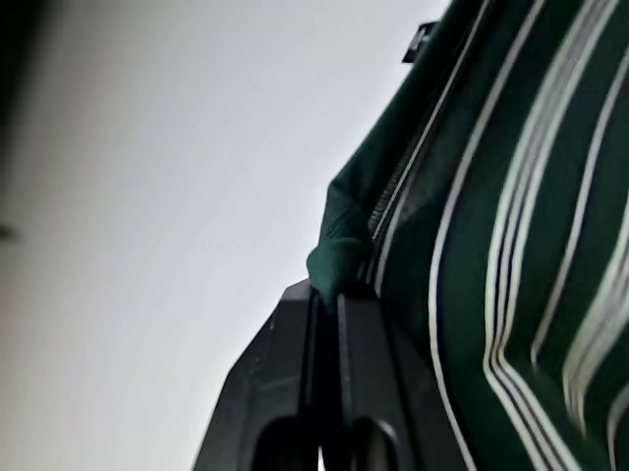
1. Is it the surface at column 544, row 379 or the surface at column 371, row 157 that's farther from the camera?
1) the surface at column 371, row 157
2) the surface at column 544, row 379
2
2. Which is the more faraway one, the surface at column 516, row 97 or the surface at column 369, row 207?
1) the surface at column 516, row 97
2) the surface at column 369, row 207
1
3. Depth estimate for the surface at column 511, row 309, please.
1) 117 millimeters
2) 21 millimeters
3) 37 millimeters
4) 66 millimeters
1
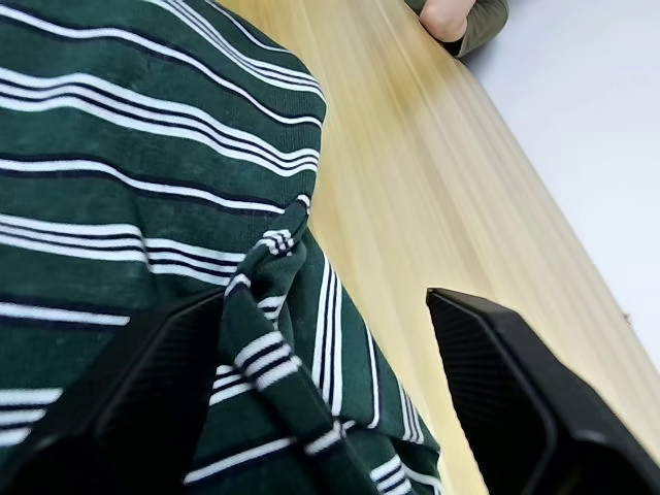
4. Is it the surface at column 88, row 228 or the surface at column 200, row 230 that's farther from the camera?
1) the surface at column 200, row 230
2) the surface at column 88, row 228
1
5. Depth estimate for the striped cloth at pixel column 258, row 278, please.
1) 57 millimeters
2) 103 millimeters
2
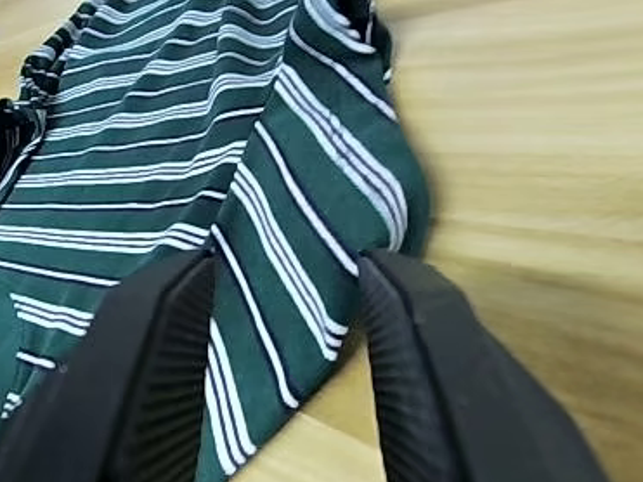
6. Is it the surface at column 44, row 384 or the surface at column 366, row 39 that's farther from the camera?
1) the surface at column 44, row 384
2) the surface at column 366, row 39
2
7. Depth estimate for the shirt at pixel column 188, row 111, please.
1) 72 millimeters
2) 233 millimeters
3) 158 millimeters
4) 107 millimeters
2
